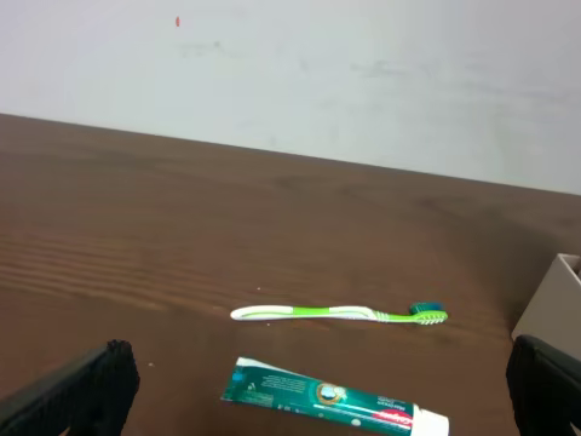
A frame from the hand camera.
The side of the gripper that the green toothbrush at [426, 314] is on is the right.
Relative to where the jaws point in the wrist view, the teal toothpaste tube is one hundred forty-two millimetres down.
The sideways correction needed to align the end effector with the teal toothpaste tube is twenty-nine millimetres to the left.
The forward distance from the fingertips along the tool axis to the green toothbrush is two hundred six millimetres.
